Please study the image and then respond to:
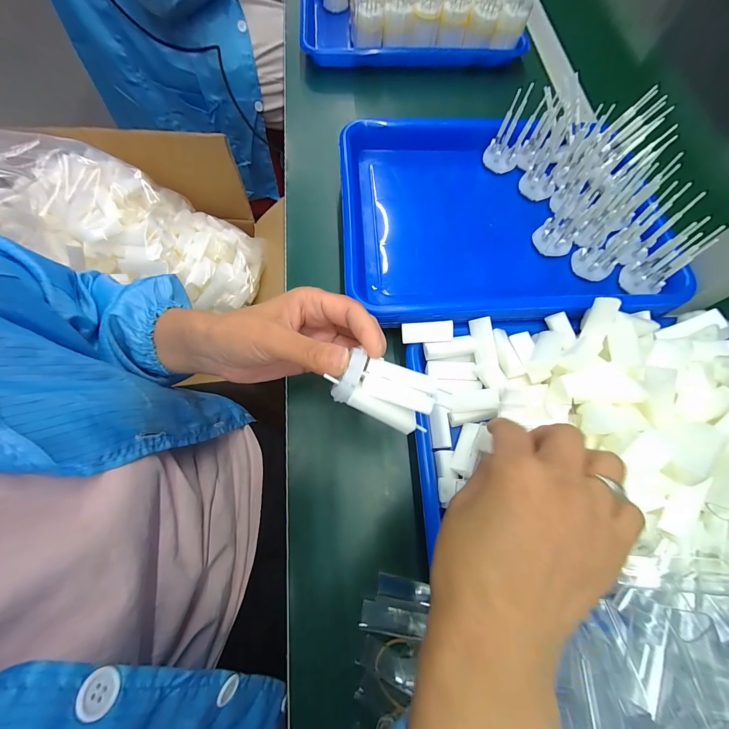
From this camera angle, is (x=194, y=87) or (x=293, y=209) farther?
(x=293, y=209)

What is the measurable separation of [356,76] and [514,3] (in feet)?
0.753

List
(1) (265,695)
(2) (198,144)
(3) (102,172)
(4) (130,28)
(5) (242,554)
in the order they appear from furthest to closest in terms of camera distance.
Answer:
1. (4) (130,28)
2. (2) (198,144)
3. (3) (102,172)
4. (5) (242,554)
5. (1) (265,695)

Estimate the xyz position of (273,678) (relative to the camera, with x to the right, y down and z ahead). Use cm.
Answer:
(-8.9, 30.7, 31.9)

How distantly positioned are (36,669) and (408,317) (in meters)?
0.303

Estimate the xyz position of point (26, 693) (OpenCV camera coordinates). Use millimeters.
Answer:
(-152, 147, 146)

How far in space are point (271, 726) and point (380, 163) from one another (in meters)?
0.617

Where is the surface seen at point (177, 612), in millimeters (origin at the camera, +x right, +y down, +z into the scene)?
(-157, 208, 275)

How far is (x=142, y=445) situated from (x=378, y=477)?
0.234 m

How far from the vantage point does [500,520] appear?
0.149m

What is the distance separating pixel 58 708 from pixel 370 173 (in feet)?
1.544

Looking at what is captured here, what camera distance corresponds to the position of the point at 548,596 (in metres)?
0.137

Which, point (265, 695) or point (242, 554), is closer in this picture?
point (265, 695)

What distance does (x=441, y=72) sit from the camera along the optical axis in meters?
0.492

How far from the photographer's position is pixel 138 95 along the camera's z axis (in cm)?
82.3

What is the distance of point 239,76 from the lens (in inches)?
30.63

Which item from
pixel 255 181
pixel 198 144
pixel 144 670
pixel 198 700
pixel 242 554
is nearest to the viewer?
pixel 144 670

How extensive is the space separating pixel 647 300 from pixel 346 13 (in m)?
0.635

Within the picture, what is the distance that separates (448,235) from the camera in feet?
1.172

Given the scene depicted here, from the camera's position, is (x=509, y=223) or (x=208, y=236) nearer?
(x=509, y=223)

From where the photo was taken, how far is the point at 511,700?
0.392 ft

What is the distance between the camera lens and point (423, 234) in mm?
356

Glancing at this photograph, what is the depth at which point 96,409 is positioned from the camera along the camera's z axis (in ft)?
0.699
